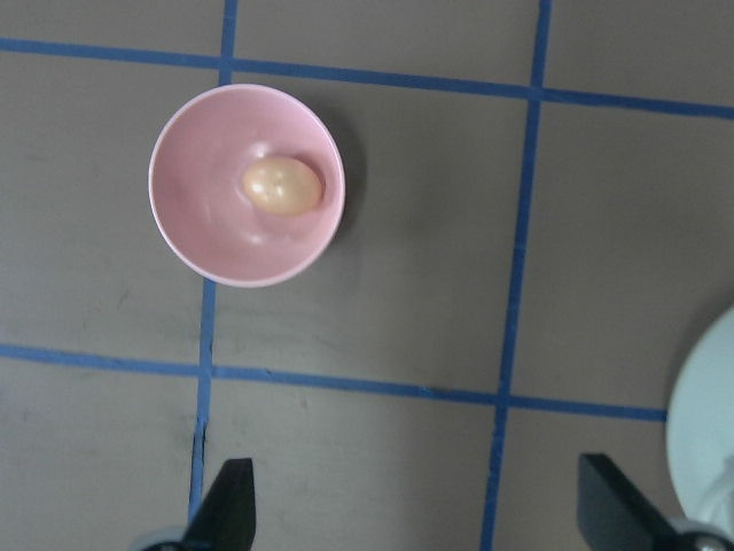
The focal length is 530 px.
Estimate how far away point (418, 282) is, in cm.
42.0
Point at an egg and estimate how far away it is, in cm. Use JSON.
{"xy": [281, 184], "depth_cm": 37.7}
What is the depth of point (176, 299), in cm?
42.4
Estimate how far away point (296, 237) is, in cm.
41.0
